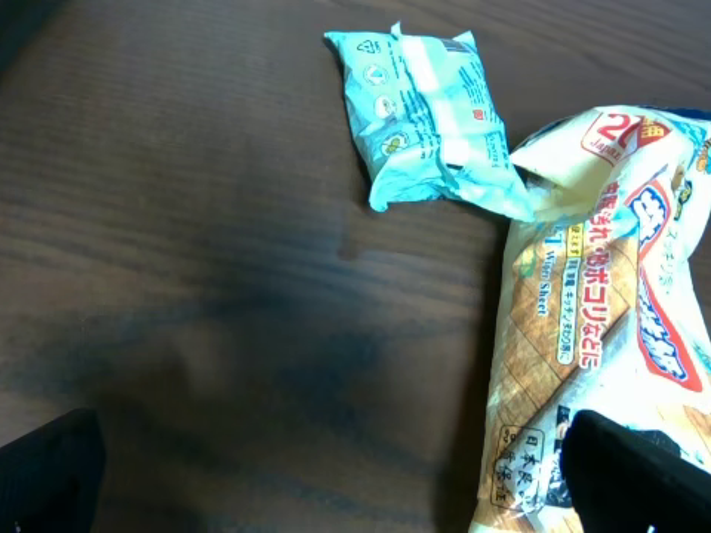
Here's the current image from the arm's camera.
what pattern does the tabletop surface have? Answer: dark wood grain
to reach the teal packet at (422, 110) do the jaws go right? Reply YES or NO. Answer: YES
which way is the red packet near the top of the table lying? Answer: There's no red packet near the top; the one there is light teal.
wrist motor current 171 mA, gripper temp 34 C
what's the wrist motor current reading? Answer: The wrist motor current is 171 mA.
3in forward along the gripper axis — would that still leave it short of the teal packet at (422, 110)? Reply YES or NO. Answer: YES
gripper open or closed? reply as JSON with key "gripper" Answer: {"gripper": "open"}
